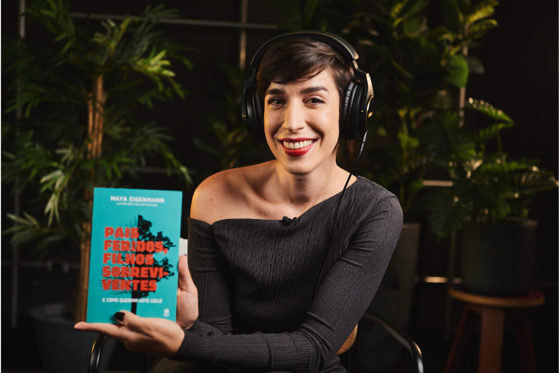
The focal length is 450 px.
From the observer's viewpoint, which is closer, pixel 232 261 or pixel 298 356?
pixel 298 356

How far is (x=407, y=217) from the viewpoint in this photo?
2.57 m

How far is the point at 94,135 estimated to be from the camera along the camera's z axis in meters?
2.26

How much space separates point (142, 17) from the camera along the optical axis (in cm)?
276

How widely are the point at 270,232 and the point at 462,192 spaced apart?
1.27 meters

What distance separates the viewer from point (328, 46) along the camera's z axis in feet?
3.30

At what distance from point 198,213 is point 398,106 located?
5.43 ft

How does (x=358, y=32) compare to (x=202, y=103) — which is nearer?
(x=358, y=32)

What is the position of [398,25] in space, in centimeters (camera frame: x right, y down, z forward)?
(69, -93, 260)

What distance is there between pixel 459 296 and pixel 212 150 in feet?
5.12

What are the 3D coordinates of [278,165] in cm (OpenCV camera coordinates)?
(0, -6, 119)

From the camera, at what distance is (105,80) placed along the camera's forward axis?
2.29m

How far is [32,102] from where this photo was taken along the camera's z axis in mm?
2059

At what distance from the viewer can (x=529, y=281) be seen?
2078mm

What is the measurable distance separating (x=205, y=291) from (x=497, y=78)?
8.94 ft

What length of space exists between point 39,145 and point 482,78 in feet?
9.00

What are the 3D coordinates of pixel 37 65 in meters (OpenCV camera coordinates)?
(-1.14, -0.57, 2.12)

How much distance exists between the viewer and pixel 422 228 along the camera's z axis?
3.14m

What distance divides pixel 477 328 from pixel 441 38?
202 centimetres

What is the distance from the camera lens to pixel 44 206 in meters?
2.60

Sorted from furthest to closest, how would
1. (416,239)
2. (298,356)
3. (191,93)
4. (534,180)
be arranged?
(191,93)
(416,239)
(534,180)
(298,356)

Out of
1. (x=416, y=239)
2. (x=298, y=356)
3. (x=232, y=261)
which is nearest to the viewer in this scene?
(x=298, y=356)
